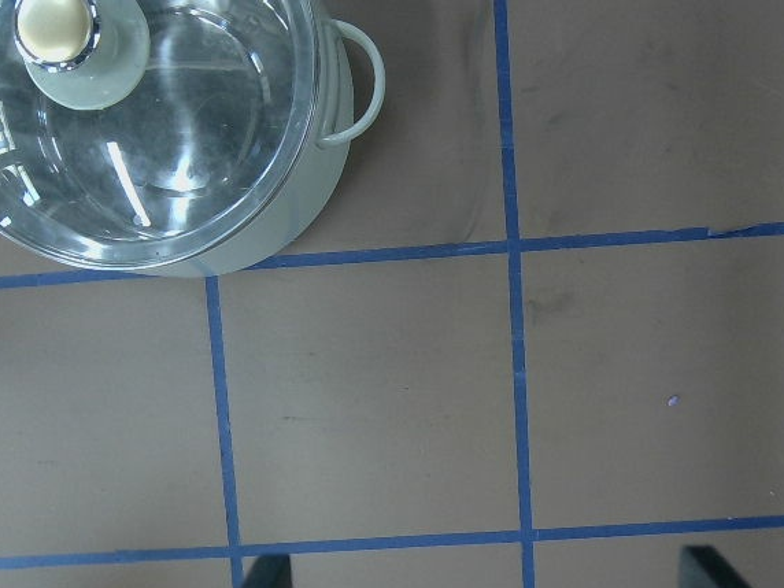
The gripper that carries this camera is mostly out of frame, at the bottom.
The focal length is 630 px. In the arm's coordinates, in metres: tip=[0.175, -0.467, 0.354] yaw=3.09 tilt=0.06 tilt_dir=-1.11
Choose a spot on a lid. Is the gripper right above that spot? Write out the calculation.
Lid: pixel (136, 184)
Going straight down, the gripper lands at: (463, 383)
Gap right in the image ~ -0.219 m
Gap up in the image ~ 0.148 m
Image right, in the arm's axes = (cos(yaw), sin(yaw)) = (cos(3.09), sin(3.09)) = (-0.999, 0.052)
Image up, in the arm's axes = (-sin(yaw), cos(yaw)) = (-0.052, -0.999)
Move = gap right * image right + gap up * image up = -0.219 * (-0.999, 0.052) + 0.148 * (-0.052, -0.999) = (0.211, -0.159) m
Target = tip + move = (0.175, -0.467) + (0.211, -0.159) = (0.386, -0.626) m
Distance to move = sqrt(0.211**2 + (-0.159)**2) = 0.264 m
Lined up (within 0.02 m)? 0.264 >= 0.02, so no
